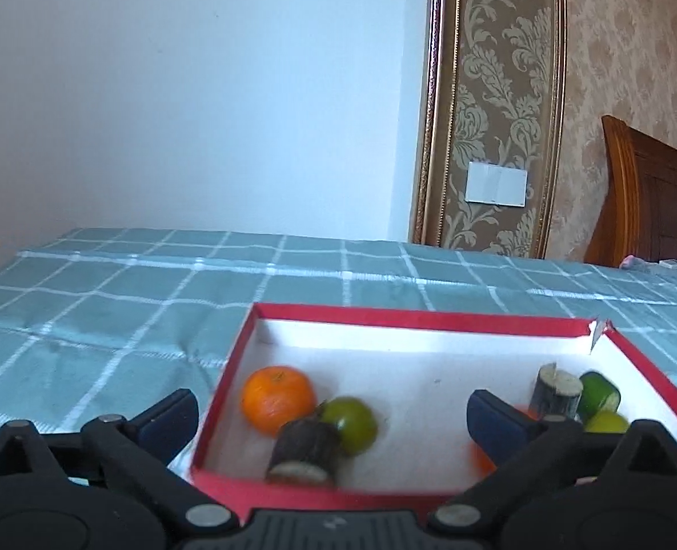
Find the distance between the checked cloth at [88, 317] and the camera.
roughly 34.5 cm
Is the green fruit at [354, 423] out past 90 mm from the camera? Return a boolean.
true
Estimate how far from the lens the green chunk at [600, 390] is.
roughly 24.5 cm
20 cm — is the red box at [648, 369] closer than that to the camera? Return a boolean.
false
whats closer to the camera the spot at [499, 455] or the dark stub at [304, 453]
the spot at [499, 455]
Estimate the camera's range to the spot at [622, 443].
roughly 7.5 cm
